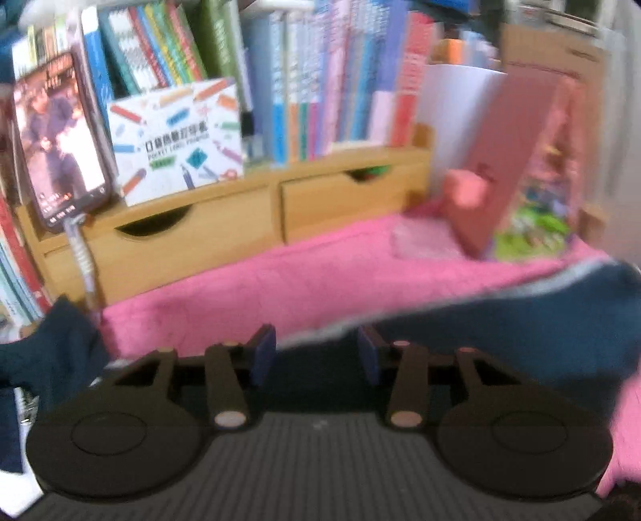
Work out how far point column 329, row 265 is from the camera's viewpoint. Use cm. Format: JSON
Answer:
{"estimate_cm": 29.0}
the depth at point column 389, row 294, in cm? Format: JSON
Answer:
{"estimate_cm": 25.7}
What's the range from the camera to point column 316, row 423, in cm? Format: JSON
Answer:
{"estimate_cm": 6.0}
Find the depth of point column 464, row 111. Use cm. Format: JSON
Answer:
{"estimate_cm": 32.7}
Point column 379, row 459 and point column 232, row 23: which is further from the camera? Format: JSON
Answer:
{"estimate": "point column 232, row 23"}
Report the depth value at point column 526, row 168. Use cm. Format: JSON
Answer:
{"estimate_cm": 24.0}
